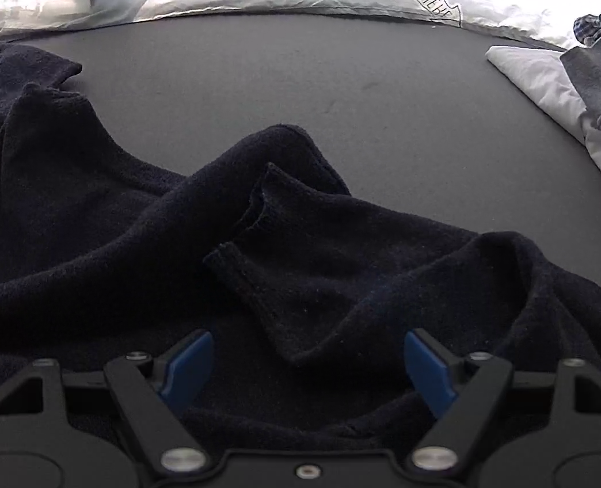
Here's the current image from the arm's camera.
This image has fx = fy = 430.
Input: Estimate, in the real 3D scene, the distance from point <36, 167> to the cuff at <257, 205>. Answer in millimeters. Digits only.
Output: 152
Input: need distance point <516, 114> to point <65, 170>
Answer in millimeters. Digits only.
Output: 432
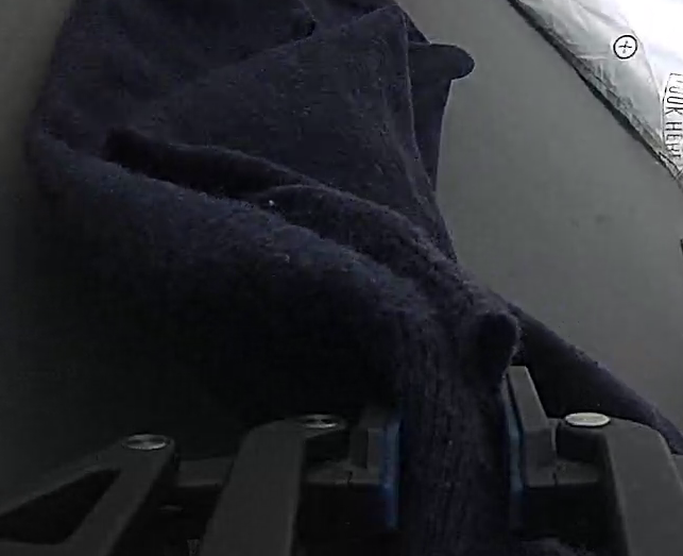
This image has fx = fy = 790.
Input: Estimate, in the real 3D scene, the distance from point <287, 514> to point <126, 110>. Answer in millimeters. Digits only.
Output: 251
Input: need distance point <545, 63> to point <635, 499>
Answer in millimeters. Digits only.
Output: 718
